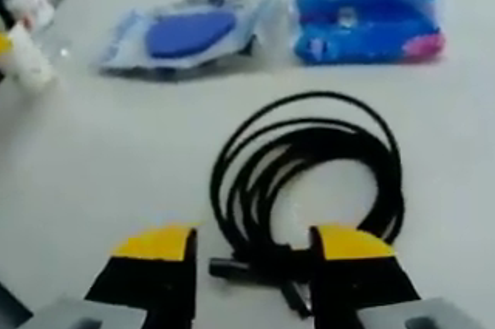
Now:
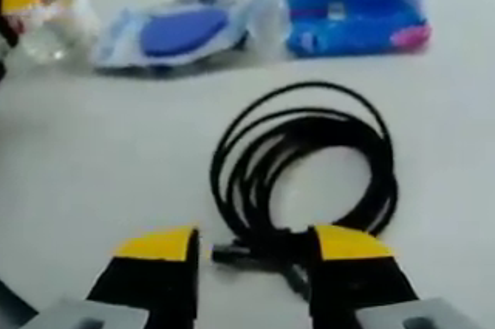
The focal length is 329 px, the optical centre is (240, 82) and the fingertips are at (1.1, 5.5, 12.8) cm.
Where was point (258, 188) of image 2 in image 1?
[259, 201]
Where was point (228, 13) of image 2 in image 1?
[235, 16]
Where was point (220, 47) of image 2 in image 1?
[227, 50]
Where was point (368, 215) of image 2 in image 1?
[374, 231]
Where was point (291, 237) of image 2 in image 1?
[291, 254]
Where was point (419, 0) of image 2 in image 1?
[433, 8]
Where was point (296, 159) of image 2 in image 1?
[299, 172]
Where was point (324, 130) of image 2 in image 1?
[329, 142]
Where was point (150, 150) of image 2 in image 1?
[152, 156]
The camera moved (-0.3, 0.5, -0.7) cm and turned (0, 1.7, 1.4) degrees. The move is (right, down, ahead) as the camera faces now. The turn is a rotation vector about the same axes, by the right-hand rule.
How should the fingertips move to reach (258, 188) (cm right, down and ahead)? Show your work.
Same point in image 1: (259, 201)
Lens distortion: too large to triangulate
Estimated depth ~ 19.2 cm
Right of the camera ~ 1.1 cm
Down from the camera ~ 6.5 cm
Offset = (right, down, depth) - fingertips = (1.1, 6.5, 19.2) - (1.1, 5.5, 12.8) = (0.0, 1.0, 6.4) cm
Between the fingers? no
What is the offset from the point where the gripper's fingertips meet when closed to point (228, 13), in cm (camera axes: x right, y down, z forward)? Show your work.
Same point in image 1: (235, 16)
Lens distortion: small
With the camera's turn undone = (235, 16) rotated by (0, -1.7, -1.4) degrees = (224, 16)
Disparity in x = 224 - 228 = -4 px, too small to triangulate
Estimated depth ~ 34.7 cm
Right of the camera = (x - centre x) * depth / focal length = (228 - 240) * 34.7 / 329 = -1.3 cm
Down from the camera = (y - centre y) * depth / focal length = (13 - 82) * 34.7 / 329 = -7.3 cm
Offset = (right, down, depth) - fingertips = (-1.3, -7.3, 34.7) - (1.1, 5.5, 12.8) = (-2.4, -12.8, 21.9) cm
Between the fingers? no
